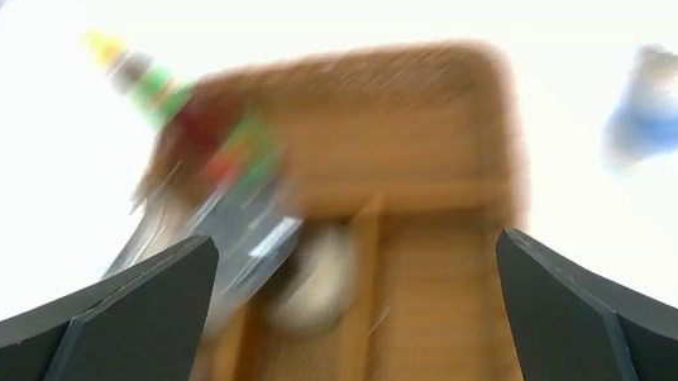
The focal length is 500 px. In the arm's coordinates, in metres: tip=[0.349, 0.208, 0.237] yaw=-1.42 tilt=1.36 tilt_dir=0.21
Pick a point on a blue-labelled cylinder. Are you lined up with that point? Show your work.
Blue-labelled cylinder: at (654, 112)
Going straight down, the gripper lands at: (457, 348)
Offset right in the picture ≈ 0.133 m
Offset up in the picture ≈ 0.109 m
Picture right, in the arm's axes = (cos(yaw), sin(yaw)) = (cos(-1.42), sin(-1.42)) = (0.150, -0.989)
Picture up, in the arm's axes = (-sin(yaw), cos(yaw)) = (0.989, 0.150)
Move = offset right × picture right + offset up × picture up = 0.133 × (0.150, -0.989) + 0.109 × (0.989, 0.150) = (0.128, -0.115) m
Target = tip + move = (0.349, 0.208) + (0.128, -0.115) = (0.477, 0.093) m
Distance to move = √(0.128² + (-0.115)²) = 0.172 m
Lined up (within 0.02 m)? 0.172 ≥ 0.02, so no
